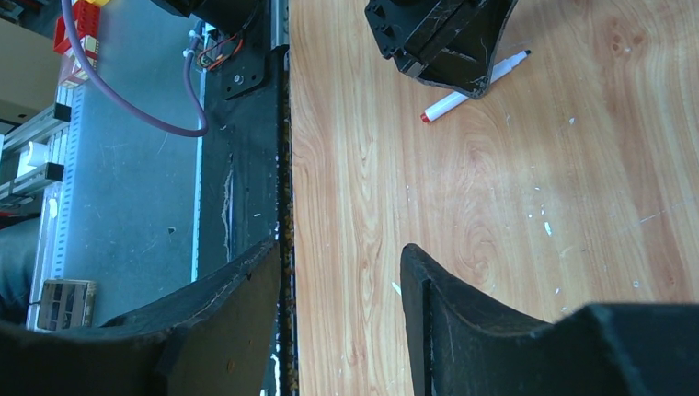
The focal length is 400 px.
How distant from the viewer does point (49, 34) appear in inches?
139.44

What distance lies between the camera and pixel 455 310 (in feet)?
0.263

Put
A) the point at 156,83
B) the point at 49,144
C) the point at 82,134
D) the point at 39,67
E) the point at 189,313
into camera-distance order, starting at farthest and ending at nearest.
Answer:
the point at 39,67, the point at 49,144, the point at 82,134, the point at 156,83, the point at 189,313

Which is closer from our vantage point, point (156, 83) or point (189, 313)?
point (189, 313)

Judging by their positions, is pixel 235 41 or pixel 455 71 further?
pixel 235 41

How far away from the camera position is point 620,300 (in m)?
0.219

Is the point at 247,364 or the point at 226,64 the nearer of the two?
the point at 247,364

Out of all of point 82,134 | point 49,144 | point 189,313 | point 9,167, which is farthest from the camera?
point 9,167

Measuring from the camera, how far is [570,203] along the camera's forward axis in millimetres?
241

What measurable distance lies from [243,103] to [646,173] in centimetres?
36.9

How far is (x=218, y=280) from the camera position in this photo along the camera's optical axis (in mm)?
103

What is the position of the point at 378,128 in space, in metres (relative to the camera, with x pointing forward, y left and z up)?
(0.332, -0.025, 0.058)

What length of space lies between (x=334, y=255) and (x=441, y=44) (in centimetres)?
19.0

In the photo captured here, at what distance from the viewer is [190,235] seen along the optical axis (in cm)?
44.8

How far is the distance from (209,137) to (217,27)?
0.122m

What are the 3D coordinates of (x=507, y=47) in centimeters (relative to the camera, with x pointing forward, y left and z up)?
(28.1, -11.3, 10.8)

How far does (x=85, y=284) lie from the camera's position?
0.550m

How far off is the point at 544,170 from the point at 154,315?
243mm

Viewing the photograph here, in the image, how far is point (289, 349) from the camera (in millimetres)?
348

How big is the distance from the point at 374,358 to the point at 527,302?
0.120 metres

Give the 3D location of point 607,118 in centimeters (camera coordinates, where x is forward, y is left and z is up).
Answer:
(23.8, -15.8, 4.9)

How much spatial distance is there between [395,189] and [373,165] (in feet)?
0.099

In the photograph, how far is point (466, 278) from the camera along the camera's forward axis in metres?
0.269
